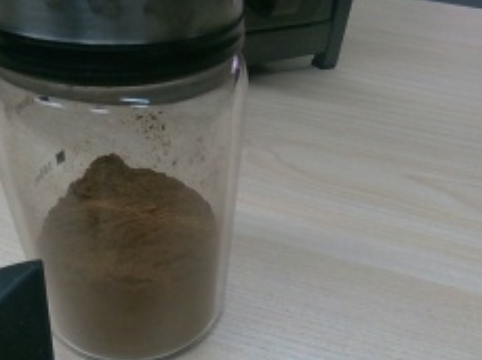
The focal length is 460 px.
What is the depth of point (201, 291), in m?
0.17
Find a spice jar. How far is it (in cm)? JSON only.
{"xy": [110, 74], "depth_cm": 10.9}
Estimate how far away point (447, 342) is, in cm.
20.2
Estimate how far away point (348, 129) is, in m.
0.34
